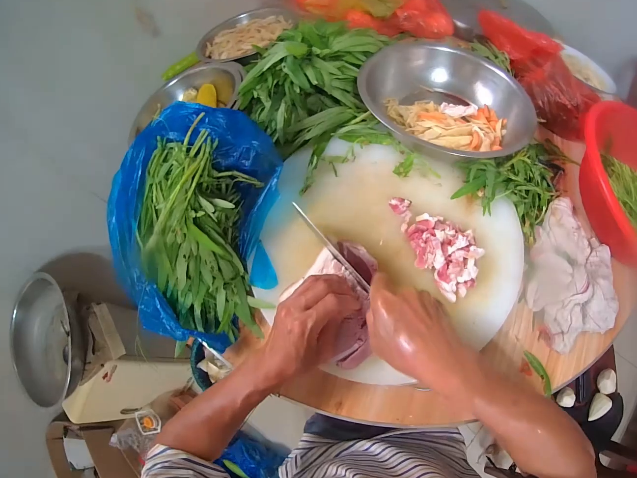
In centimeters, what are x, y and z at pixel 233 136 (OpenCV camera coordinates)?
(-13.7, -15.9, 44.5)

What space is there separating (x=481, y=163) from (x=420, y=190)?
4.26 inches

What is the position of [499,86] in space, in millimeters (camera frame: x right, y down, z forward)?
(323, -287, 432)

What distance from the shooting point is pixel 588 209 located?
1.278 ft

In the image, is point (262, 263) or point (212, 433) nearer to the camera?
point (212, 433)

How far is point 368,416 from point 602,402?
752mm

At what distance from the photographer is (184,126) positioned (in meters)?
0.45

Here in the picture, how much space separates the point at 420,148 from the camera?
1.447 feet

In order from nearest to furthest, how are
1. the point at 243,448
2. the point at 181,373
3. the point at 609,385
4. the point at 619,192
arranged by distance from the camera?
the point at 619,192 → the point at 609,385 → the point at 243,448 → the point at 181,373

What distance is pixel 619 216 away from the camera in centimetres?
27.8

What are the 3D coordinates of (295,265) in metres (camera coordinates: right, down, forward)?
(-0.035, 0.039, 0.451)

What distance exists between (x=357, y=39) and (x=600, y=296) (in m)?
0.61

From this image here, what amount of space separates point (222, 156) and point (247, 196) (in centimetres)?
7.9

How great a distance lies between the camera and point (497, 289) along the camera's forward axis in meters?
0.37

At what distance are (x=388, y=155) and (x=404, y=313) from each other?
0.977 feet

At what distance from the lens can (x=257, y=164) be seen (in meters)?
0.46

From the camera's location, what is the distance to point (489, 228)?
1.324ft

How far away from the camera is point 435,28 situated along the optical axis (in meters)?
0.59

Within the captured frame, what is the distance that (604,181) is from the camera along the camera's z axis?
294 mm

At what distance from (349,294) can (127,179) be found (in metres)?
0.38

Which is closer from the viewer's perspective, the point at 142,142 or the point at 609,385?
the point at 142,142

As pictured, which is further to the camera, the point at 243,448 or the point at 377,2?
the point at 243,448

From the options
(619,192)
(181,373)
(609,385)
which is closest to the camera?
(619,192)
